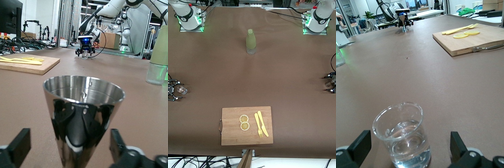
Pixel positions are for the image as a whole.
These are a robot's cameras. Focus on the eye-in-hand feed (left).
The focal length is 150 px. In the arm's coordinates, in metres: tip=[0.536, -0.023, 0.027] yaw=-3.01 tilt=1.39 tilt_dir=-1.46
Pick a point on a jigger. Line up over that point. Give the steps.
Jigger: pixel (83, 117)
Spot straight below the gripper: (67, 164)
Error right in the image ≈ 0.004 m
Error up in the image ≈ -0.080 m, ignoring height (the point only appears above the landing spot because of the viewpoint)
Image right, in the arm's axes = (cos(yaw), sin(yaw)) = (cos(-3.01), sin(-3.01)) = (-0.991, -0.131)
Image up, in the arm's axes = (-sin(yaw), cos(yaw)) = (0.131, -0.991)
Move = error right × image right + error up × image up = 0.004 × (-0.991, -0.131) + (-0.080) × (0.131, -0.991) = (-0.014, 0.079) m
Target = tip + move = (0.536, -0.023) + (-0.014, 0.079) = (0.522, 0.056) m
Length of the move = √((-0.014)² + 0.079²) = 0.080 m
Lined up before the move (within 0.02 m)? 0.080 ≥ 0.02, so no
